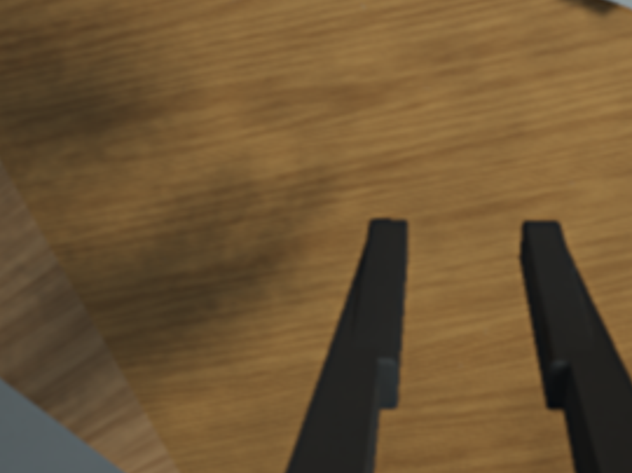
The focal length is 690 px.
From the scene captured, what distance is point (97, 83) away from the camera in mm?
267

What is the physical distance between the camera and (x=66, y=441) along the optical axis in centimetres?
161.0

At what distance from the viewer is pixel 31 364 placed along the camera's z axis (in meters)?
0.353

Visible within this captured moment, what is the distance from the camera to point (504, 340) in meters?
0.308

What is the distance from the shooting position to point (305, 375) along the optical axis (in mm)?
335
